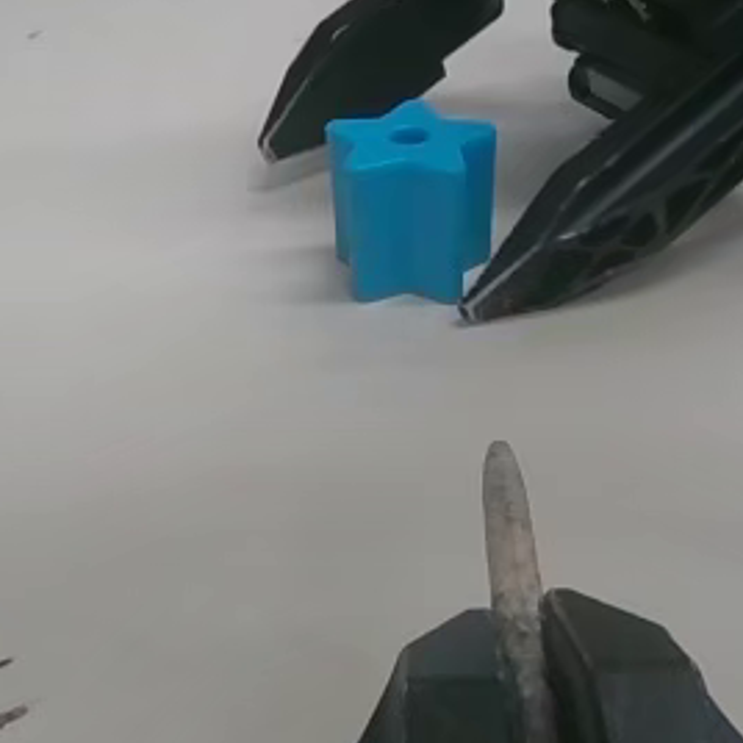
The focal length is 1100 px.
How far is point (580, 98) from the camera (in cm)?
27.2
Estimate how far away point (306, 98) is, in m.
0.249
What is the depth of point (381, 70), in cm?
25.6
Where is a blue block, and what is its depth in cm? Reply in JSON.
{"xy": [408, 167], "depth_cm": 20.3}
